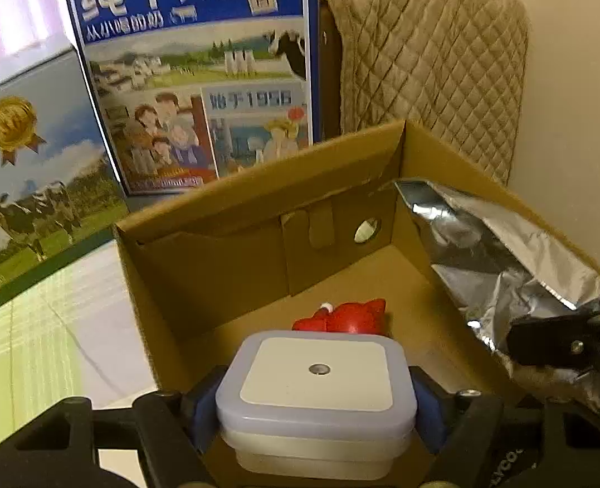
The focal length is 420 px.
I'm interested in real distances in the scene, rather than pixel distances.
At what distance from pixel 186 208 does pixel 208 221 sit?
19 millimetres

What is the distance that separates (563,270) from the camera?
0.14 metres

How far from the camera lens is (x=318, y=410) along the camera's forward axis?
0.10 metres

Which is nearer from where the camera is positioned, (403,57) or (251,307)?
(251,307)

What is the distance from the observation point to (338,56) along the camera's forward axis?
1.461 feet

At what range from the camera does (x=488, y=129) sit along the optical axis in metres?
0.65

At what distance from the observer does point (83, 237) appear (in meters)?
0.38

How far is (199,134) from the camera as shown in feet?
1.28

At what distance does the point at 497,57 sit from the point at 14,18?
1207mm

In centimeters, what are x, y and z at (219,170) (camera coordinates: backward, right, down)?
(-42.1, -8.3, -7.6)

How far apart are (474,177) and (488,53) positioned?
453 millimetres

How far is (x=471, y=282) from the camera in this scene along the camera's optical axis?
6.55 inches

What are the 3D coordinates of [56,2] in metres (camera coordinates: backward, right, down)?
(-0.871, -0.684, -0.686)

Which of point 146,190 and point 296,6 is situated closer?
point 296,6

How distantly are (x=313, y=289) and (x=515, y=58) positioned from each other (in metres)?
0.56

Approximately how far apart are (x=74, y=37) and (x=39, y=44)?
0.04m

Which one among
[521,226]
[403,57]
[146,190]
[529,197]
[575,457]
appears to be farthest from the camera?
[529,197]

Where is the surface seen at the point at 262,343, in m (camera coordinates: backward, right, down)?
(-0.136, -0.013, 0.033)

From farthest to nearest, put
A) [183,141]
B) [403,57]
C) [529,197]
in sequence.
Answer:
[529,197]
[403,57]
[183,141]

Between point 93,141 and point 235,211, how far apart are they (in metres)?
0.18

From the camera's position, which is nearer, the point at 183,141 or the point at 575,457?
the point at 575,457

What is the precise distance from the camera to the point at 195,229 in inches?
9.85

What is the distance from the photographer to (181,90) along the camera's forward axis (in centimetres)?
35.7
